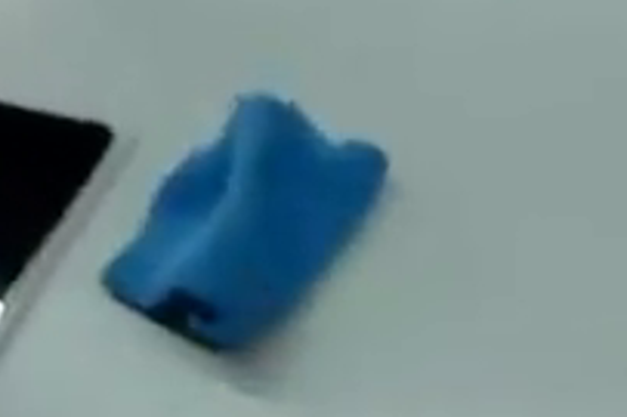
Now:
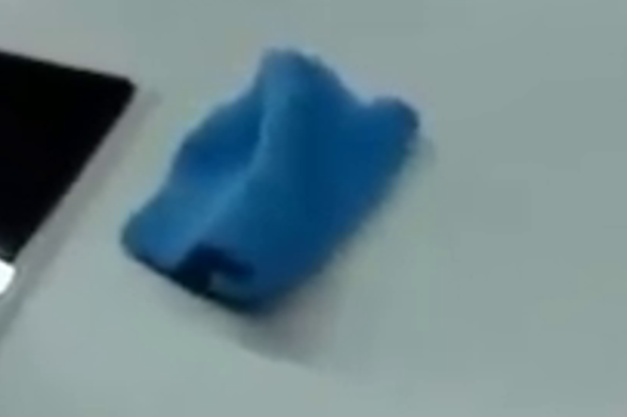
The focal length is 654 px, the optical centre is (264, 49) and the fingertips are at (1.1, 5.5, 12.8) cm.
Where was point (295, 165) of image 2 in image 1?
[267, 209]
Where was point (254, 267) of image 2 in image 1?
[228, 308]
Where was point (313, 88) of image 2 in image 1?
[285, 132]
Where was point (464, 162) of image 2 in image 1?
[437, 196]
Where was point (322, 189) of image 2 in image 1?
[294, 232]
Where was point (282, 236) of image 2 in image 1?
[255, 278]
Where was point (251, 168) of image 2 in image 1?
[225, 212]
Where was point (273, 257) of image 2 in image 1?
[247, 299]
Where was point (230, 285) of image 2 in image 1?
[205, 326]
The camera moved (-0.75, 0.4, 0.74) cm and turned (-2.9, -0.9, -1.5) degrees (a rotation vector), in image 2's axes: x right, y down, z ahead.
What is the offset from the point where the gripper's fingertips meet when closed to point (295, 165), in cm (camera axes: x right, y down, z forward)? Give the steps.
Same point in image 1: (267, 209)
Lens distortion: small
Without the rotation = (267, 209) rotated by (2.9, 0.9, 1.5) degrees = (273, 174)
Shift in x = 273 - 295 = -22 px
Pixels from centre = 273 - 264 = 9 px
Depth = (focal length * move right - pixels from centre * move ahead) / shift = (654 * (-0.75) - 9 * 0.74) / (-22) = (-490.5 - 6.66) / (-22) = -497.16 / (-22) = 22.6 cm
Right of the camera = (x - centre x) * depth / focal length = (295 - 264) * 22.6 / 654 = 1.1 cm
Down from the camera = (y - centre y) * depth / focal length = (165 - 49) * 22.6 / 654 = 4.0 cm
From the fingertips = (right, down, depth) - fingertips = (1.1, 4.0, 22.6) - (1.1, 5.5, 12.8) = (0.0, -1.5, 9.8) cm
Between the fingers? no
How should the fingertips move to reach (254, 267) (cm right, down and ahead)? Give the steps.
Same point in image 1: (228, 308)
Lens distortion: too large to triangulate
Depth by eye ~ 19.0 cm
Right of the camera ~ -0.3 cm
Down from the camera ~ 6.6 cm
From the fingertips = (right, down, depth) - fingertips = (-0.3, 6.6, 19.0) - (1.1, 5.5, 12.8) = (-1.4, 1.1, 6.2) cm
Between the fingers? no
